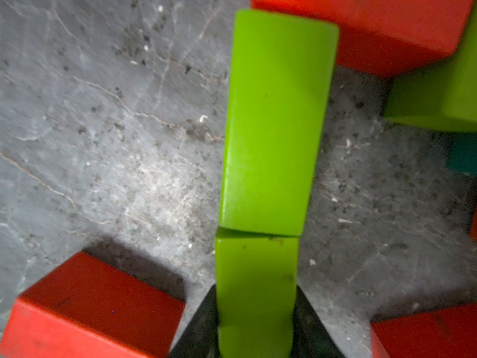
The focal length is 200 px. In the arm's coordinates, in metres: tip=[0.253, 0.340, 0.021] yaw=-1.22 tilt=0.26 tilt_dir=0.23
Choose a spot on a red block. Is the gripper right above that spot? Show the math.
Red block: pixel (88, 312)
Spot straight below the gripper: (260, 293)
Error right in the image ~ -0.070 m
Error up in the image ~ 0.002 m
Image right, in the arm's axes = (cos(yaw), sin(yaw)) = (cos(-1.22), sin(-1.22)) = (0.344, -0.939)
Image up, in the arm's axes = (-sin(yaw), cos(yaw)) = (0.939, 0.344)
Move = error right * image right + error up * image up = -0.070 * (0.344, -0.939) + 0.002 * (0.939, 0.344) = (-0.022, 0.066) m
Target = tip + move = (0.253, 0.340) + (-0.022, 0.066) = (0.231, 0.406) m
Length of the move = sqrt((-0.022)**2 + 0.066**2) = 0.070 m
Lined up (within 0.02 m)? 0.070 >= 0.02, so no
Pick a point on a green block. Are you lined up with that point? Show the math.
Green block: pixel (283, 46)
Spot straight below the gripper: (260, 293)
Error right in the image ~ 0.005 m
Error up in the image ~ 0.091 m
Image right, in the arm's axes = (cos(yaw), sin(yaw)) = (cos(-1.22), sin(-1.22)) = (0.344, -0.939)
Image up, in the arm's axes = (-sin(yaw), cos(yaw)) = (0.939, 0.344)
Move = error right * image right + error up * image up = 0.005 * (0.344, -0.939) + 0.091 * (0.939, 0.344) = (0.087, 0.027) m
Target = tip + move = (0.253, 0.340) + (0.087, 0.027) = (0.340, 0.367) m
Length of the move = sqrt(0.087**2 + 0.027**2) = 0.091 m
Lined up (within 0.02 m)? 0.091 >= 0.02, so no
